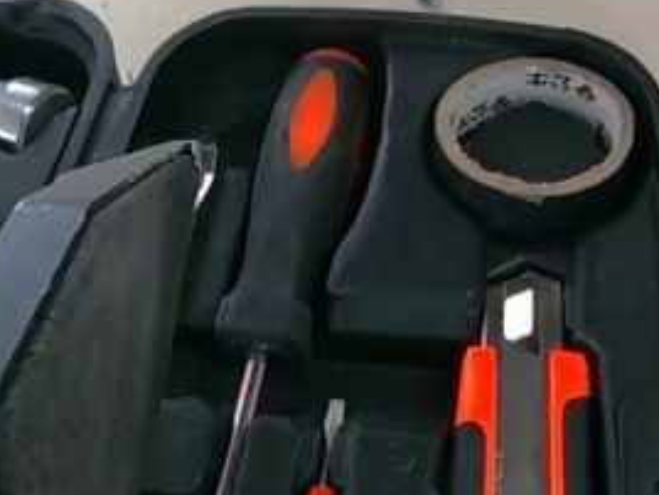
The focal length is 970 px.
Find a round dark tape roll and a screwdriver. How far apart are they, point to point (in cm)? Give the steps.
Round dark tape roll: pixel (527, 208), depth ≈ 22.6 cm
Screwdriver: pixel (308, 166), depth ≈ 23.3 cm
Gap in the image plane ≈ 5.3 cm
Depth gap = 23.3 - 22.6 = 0.7 cm
Straight-line distance = sqrt(gap in the image plane^2 + depth gap^2) = sqrt(5.3^2 + 0.7^2) = 5.3 cm
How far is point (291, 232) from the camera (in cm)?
22.3
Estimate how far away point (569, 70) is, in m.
0.250
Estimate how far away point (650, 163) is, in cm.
23.5
